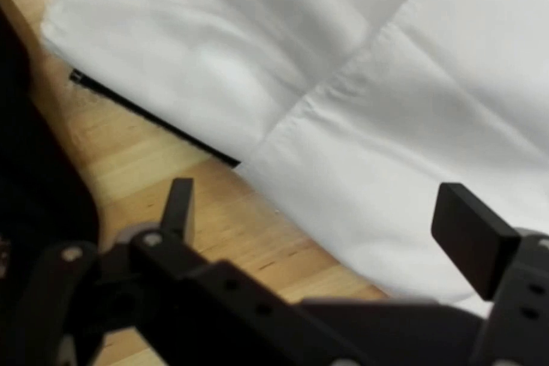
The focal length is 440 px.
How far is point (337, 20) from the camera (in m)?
0.206
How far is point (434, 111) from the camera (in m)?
0.212
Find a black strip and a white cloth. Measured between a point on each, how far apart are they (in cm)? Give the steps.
Black strip: pixel (77, 77), depth ≈ 21.8 cm
White cloth: pixel (368, 104), depth ≈ 21.4 cm
Offset across the image ≈ 14.4 cm
Depth offset = 21.8 - 21.4 = 0.4 cm
Straight-line distance = √(offset across the image² + depth offset²) = √(14.4² + 0.4²) = 14.4 cm
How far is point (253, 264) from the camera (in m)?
0.276
